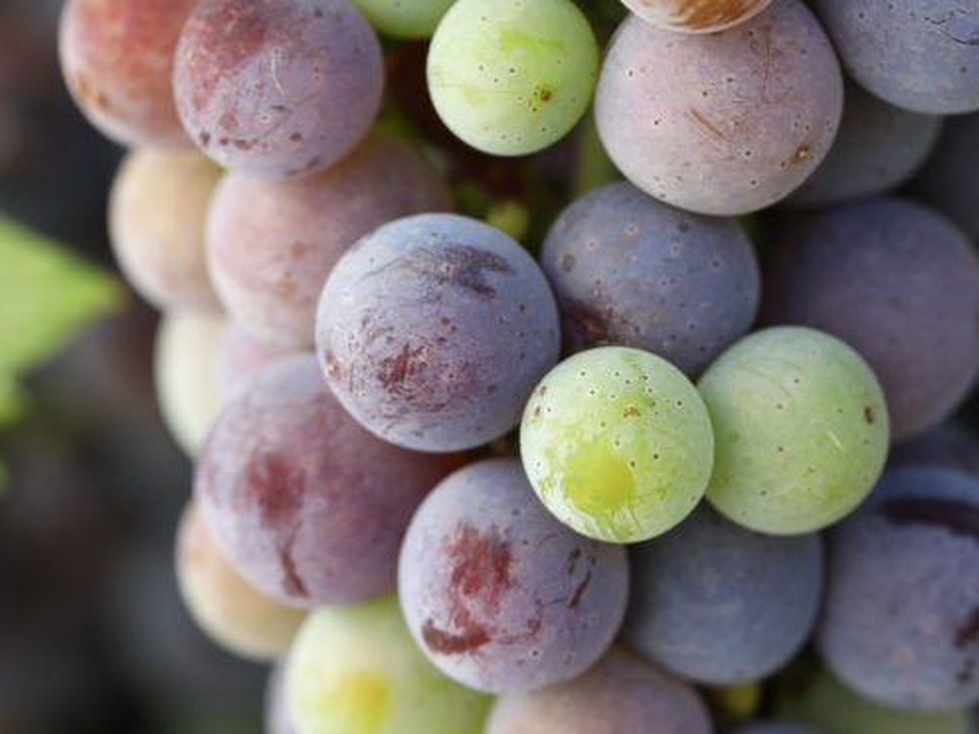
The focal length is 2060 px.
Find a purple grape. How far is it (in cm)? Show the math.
Location: (307, 489)
Edges: (232, 398), (390, 590)
Apparent size = √((390 − 232)² + (590 − 398)²) = 249 px
Physical size ≈ 1.4 cm
Distance = focal length × physical size / apparent size = 2060 × 1.4 / 249 = 11.6 cm
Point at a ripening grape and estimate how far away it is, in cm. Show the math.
Location: (307, 232)
Edges: (220, 293), (420, 153)
Apparent size = √((420 − 220)² + (293 − 153)²) = 244 px
Physical size ≈ 1.4 cm
Distance = focal length × physical size / apparent size = 2060 × 1.4 / 244 = 11.8 cm
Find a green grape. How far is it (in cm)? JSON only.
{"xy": [378, 703], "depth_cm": 12.3}
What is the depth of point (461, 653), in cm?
11.3
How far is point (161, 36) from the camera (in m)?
0.12
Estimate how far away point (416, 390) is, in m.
0.11
